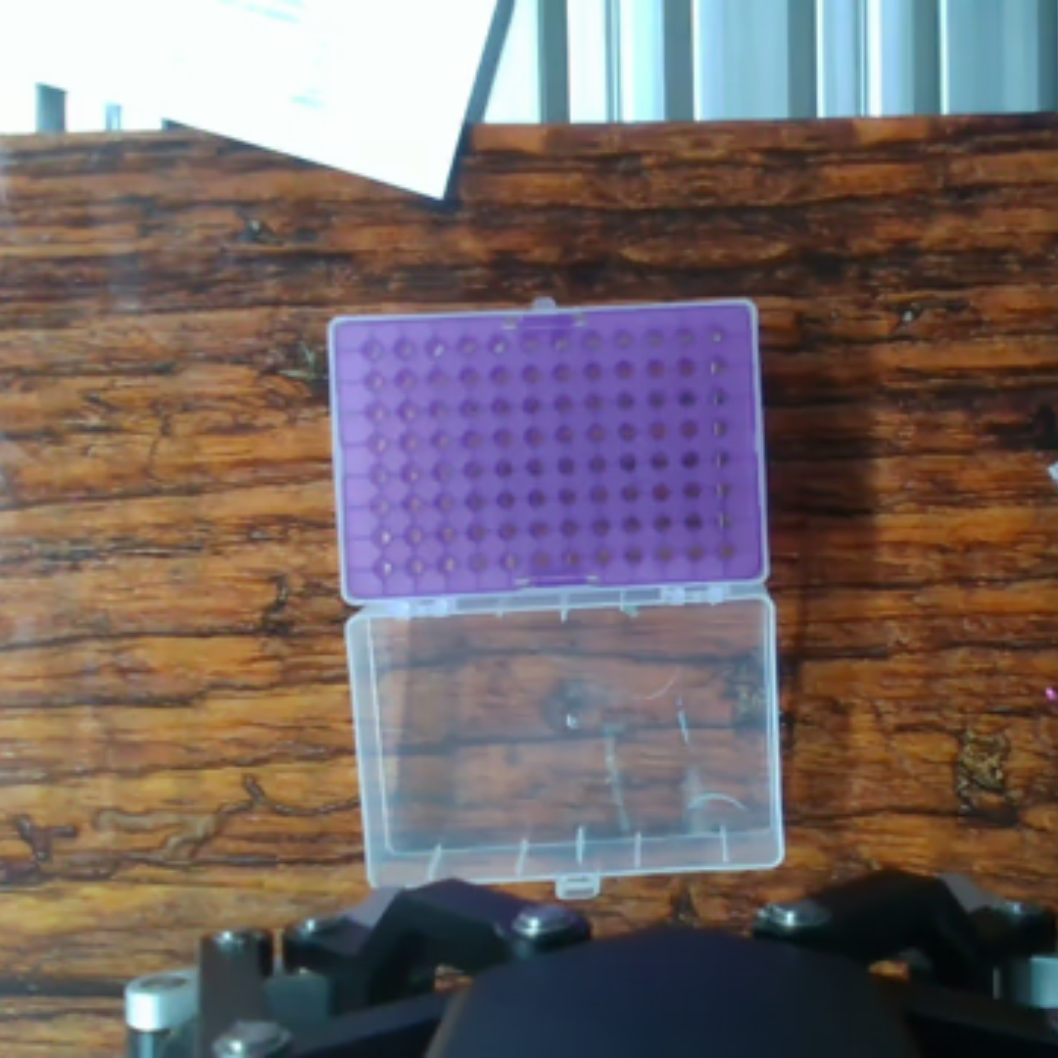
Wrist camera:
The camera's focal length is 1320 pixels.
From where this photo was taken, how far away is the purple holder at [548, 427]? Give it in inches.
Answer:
Roughly 14.9 in.
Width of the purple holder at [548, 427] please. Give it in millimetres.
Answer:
Roughly 79 mm.
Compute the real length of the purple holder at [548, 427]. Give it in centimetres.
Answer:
Roughly 12.2 cm.
